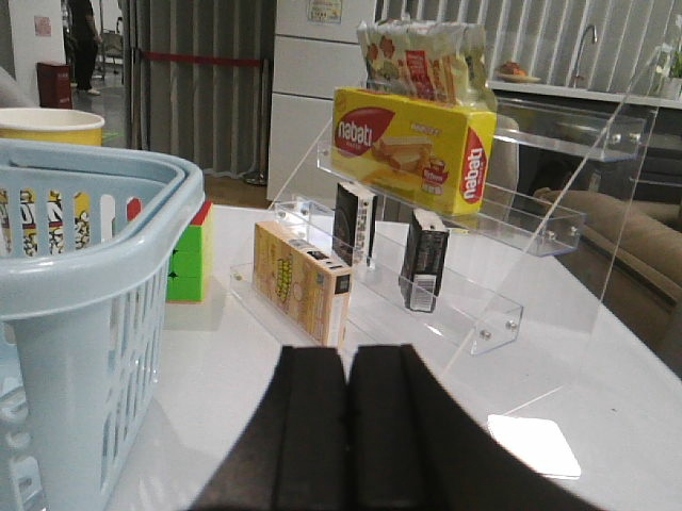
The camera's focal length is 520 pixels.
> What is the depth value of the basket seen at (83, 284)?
That's 8.3 inches.
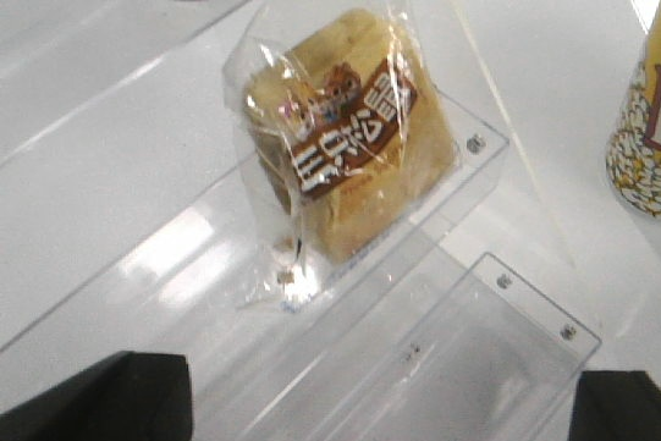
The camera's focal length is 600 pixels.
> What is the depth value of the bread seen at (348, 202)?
That's 8.9 inches.
